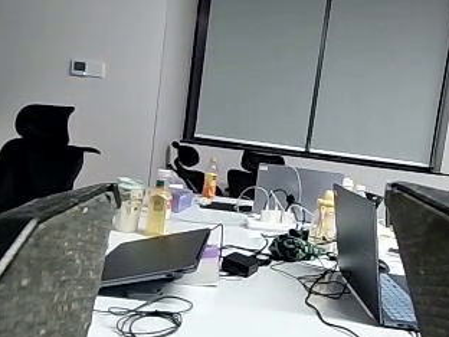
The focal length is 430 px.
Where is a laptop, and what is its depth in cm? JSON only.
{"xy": [372, 274], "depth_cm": 83.7}
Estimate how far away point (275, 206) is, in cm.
144.8
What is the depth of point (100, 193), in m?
0.089
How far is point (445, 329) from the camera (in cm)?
7.4
